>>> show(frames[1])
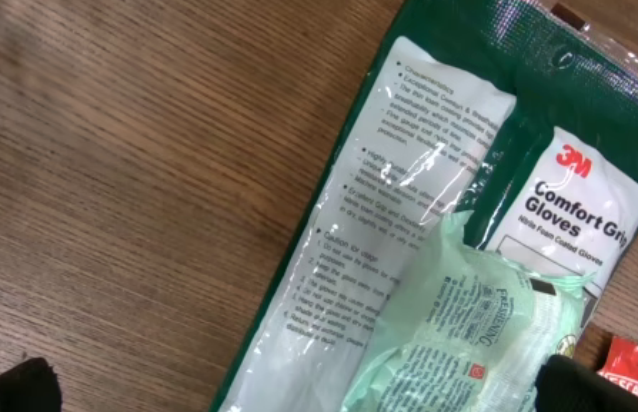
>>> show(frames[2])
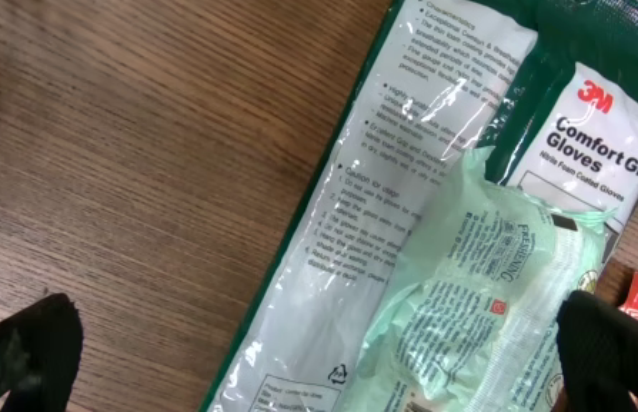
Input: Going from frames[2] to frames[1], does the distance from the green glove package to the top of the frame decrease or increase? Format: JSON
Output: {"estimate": "increase"}
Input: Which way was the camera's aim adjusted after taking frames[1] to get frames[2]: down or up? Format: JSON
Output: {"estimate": "down"}
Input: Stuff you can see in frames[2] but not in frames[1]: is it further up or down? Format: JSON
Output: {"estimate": "down"}
